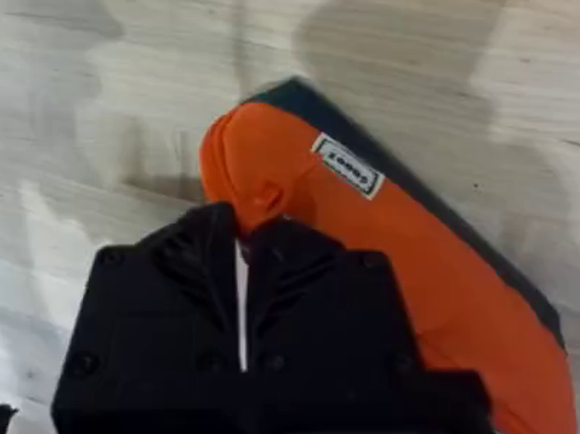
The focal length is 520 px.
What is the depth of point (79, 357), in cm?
10.7
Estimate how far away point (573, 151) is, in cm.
26.1
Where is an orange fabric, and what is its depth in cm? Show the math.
Position in the image: (481, 333)
Opposite edges: (214, 126), (572, 402)
Apparent size = √((572 − 214)² + (402 − 126)²) = 452 px
Real size ≈ 20.3 cm
Depth = focal length × real size ÷ apparent size = 520 × 20.3 ÷ 452 = 23.4 cm
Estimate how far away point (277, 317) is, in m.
0.118
